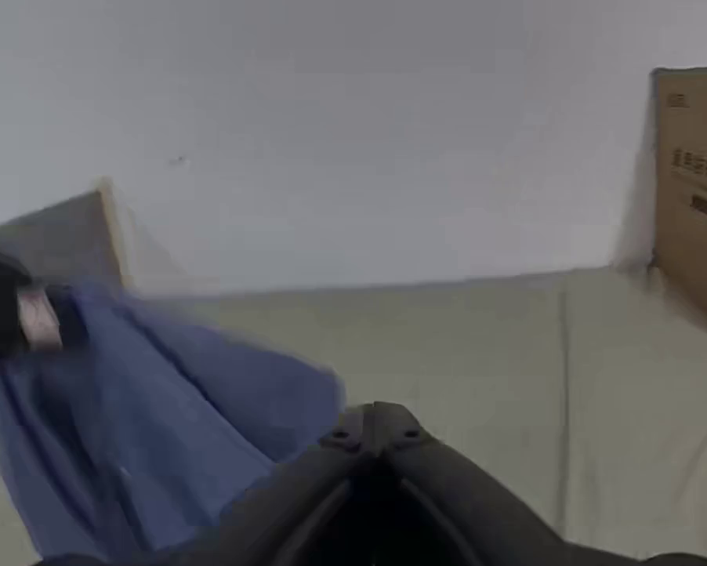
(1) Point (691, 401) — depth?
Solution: Depth: 53.4 cm.
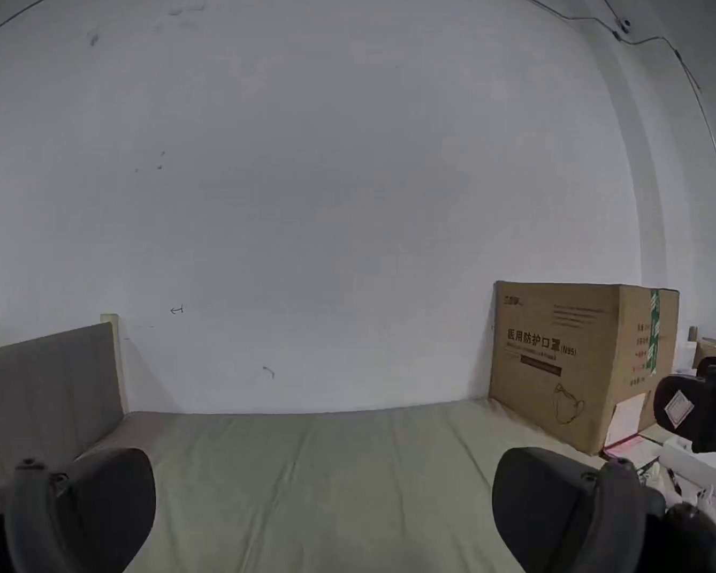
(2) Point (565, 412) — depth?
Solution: Depth: 79.3 cm.
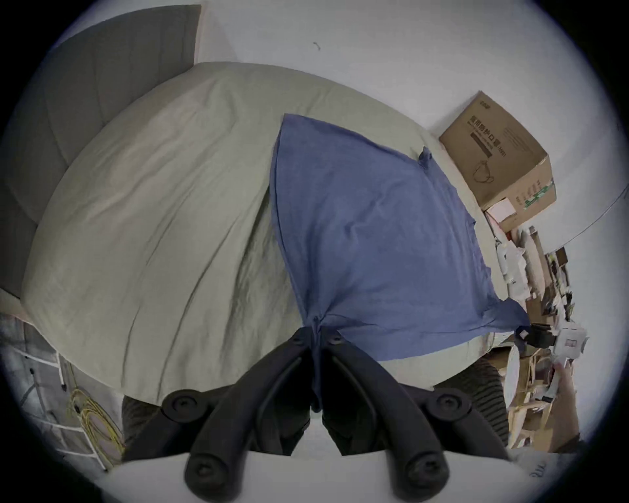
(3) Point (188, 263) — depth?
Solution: Depth: 18.4 cm.
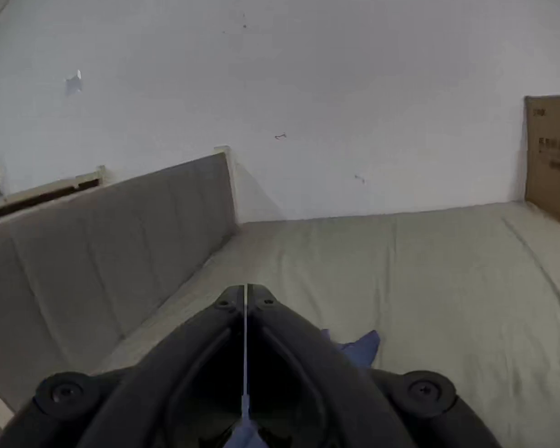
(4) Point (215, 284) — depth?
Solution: Depth: 75.6 cm.
